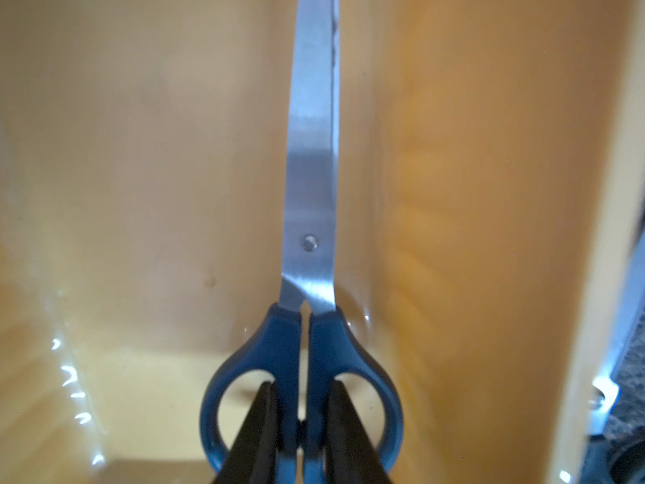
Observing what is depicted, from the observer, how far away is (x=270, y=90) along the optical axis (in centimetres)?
8.9

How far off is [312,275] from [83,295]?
0.095 metres

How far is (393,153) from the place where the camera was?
0.318 feet

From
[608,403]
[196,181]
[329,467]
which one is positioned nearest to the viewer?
[329,467]

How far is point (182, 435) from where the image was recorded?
12.2 centimetres

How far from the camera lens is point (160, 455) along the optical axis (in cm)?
12.5

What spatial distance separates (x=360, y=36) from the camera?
87mm

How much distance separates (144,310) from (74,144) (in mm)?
62

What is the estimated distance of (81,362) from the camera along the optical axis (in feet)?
0.361

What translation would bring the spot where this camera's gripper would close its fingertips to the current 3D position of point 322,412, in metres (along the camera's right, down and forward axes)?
(0.007, -0.001, -0.012)

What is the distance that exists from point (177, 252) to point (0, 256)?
6.5cm

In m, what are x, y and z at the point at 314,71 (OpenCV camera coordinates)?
(-0.003, -0.048, 0.081)

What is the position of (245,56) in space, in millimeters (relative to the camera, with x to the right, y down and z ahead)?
(-25, -56, 86)

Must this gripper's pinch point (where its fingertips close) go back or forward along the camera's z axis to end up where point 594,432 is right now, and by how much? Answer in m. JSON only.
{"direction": "forward", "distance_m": 0.039}

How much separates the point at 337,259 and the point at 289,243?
26 mm

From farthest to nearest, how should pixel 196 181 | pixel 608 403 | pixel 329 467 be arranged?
pixel 608 403 > pixel 196 181 > pixel 329 467

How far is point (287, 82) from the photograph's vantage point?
0.292 ft

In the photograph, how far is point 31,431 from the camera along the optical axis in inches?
3.82

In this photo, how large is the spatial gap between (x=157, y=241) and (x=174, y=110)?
4.5 centimetres

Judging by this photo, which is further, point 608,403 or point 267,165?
point 608,403

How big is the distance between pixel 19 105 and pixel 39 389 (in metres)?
0.102

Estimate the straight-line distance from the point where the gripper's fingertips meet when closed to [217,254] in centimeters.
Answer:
5.7

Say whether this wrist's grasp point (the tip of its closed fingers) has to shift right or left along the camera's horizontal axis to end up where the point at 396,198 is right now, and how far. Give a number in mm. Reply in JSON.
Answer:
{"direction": "right", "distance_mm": 33}

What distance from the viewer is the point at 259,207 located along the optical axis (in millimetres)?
99

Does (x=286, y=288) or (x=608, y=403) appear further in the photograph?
(x=608, y=403)

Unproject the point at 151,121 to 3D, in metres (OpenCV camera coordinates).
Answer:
(-0.059, -0.039, 0.088)

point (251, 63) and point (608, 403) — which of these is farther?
point (608, 403)
